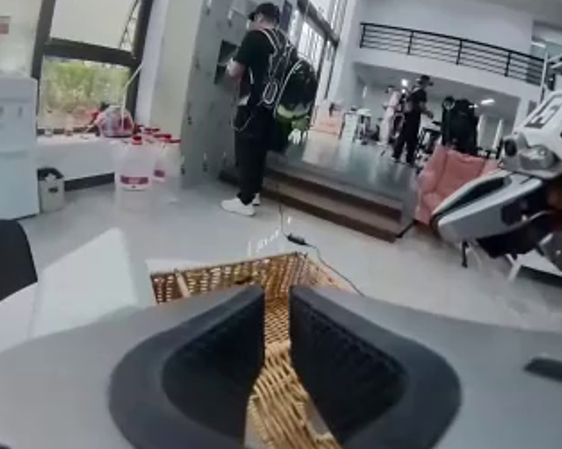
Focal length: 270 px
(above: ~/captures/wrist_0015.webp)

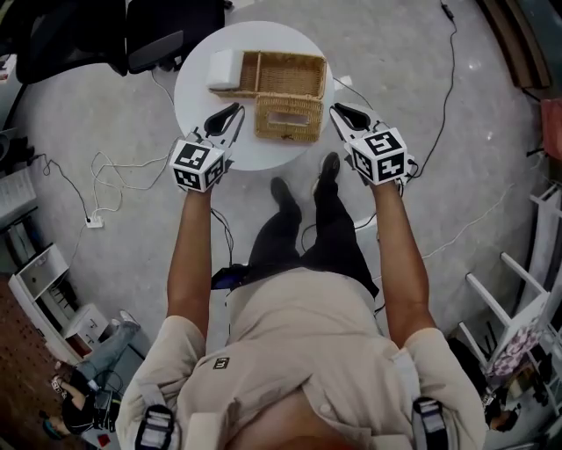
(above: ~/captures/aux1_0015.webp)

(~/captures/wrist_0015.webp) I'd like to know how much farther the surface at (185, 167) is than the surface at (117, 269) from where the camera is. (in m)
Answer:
0.93 m.
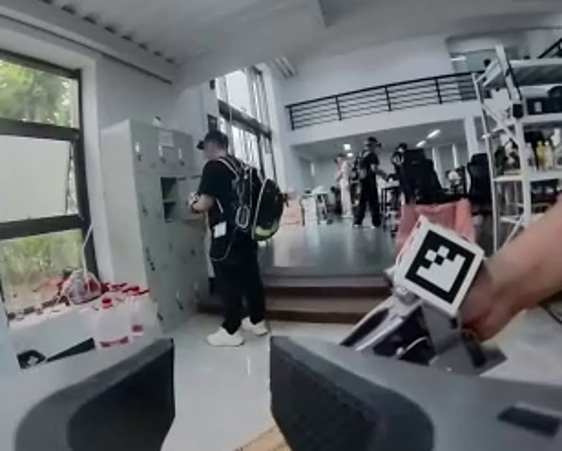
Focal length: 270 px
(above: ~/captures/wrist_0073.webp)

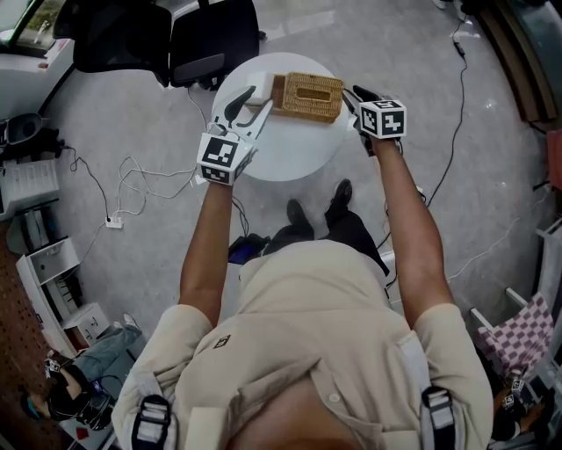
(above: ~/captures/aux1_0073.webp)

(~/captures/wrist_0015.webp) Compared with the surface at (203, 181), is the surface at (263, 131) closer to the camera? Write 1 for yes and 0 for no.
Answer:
1
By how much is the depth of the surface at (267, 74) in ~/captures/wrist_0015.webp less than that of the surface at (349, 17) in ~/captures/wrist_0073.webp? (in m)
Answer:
0.75 m.
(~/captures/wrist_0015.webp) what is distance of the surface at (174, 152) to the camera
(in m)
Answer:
2.01 m.
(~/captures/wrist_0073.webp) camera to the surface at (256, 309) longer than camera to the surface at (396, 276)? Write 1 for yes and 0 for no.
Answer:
1
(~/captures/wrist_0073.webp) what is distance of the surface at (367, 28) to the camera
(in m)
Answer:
2.41 m.
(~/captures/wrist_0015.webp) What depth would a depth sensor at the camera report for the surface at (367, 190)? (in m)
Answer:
2.80 m.
